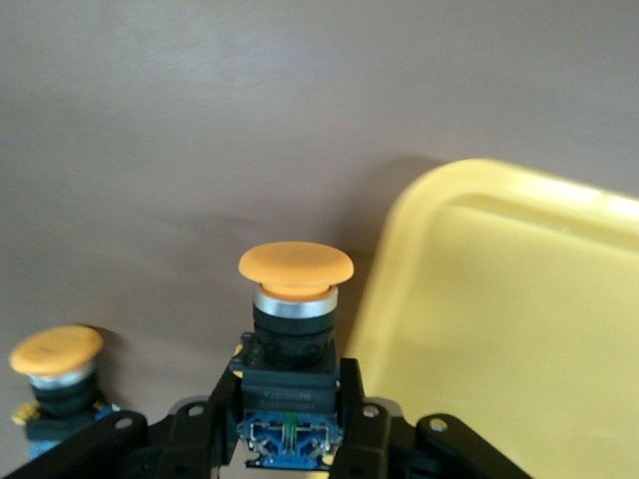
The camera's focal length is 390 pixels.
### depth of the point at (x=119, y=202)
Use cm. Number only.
19.9

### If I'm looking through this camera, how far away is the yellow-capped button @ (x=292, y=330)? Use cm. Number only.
12.6

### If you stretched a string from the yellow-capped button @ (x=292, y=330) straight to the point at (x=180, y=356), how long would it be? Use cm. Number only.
12.4

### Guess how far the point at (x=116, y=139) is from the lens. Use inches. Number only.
7.5

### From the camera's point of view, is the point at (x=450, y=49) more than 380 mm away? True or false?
false

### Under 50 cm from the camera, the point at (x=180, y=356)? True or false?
true

